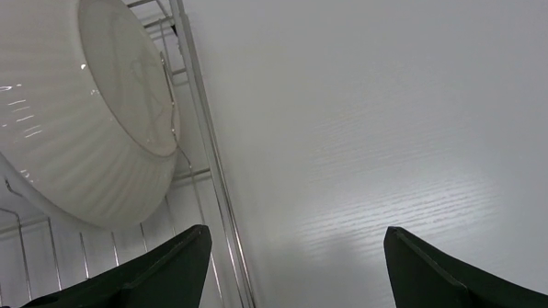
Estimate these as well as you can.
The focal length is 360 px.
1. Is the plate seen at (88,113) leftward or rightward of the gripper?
Left.
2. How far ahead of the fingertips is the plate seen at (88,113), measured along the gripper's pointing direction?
Roughly 0.088 m.
